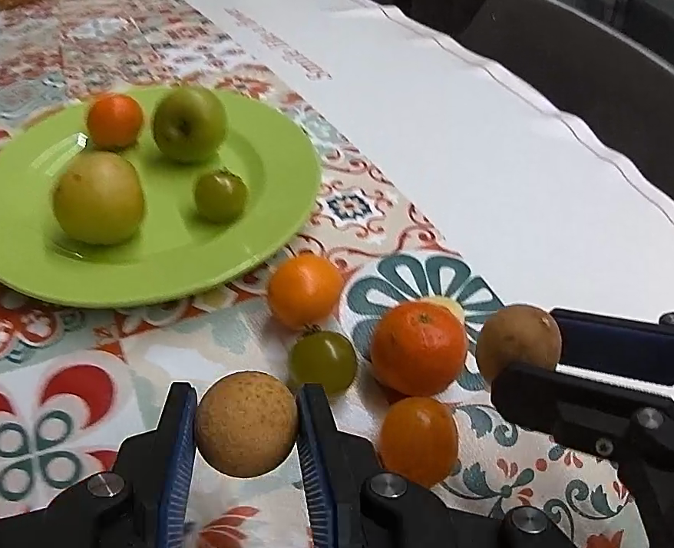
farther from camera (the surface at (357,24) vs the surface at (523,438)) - The surface at (357,24).
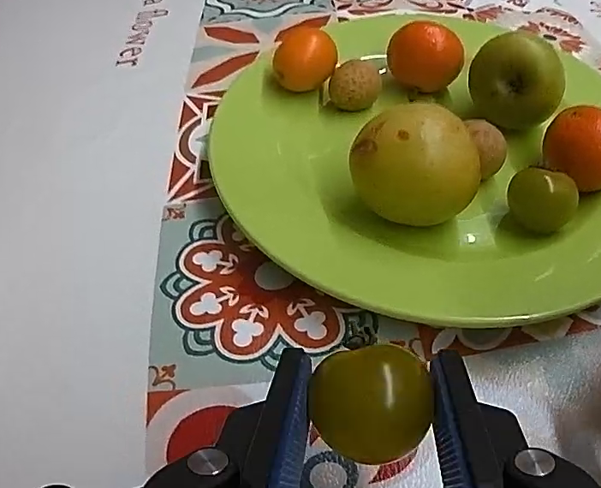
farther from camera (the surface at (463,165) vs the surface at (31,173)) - The surface at (31,173).
